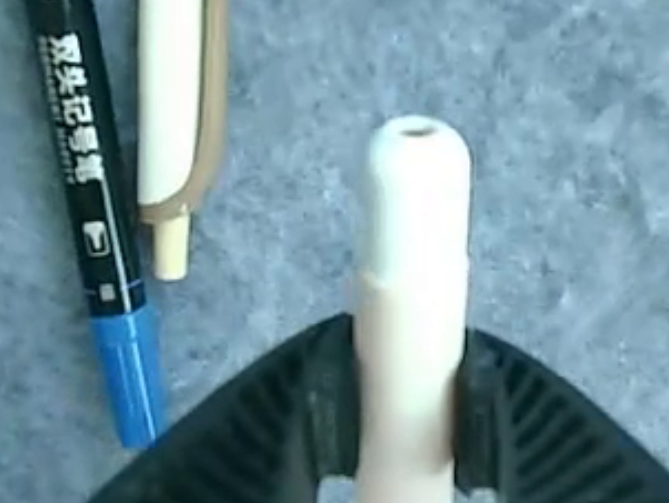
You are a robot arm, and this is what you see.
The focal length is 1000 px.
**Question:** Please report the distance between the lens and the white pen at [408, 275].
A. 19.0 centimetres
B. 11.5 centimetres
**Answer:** B

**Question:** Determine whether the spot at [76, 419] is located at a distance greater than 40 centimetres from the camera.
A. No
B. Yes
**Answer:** A

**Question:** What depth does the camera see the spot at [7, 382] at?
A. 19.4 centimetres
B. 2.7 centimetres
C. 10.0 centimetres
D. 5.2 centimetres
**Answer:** A

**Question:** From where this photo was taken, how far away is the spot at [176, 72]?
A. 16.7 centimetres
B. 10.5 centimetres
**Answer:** A

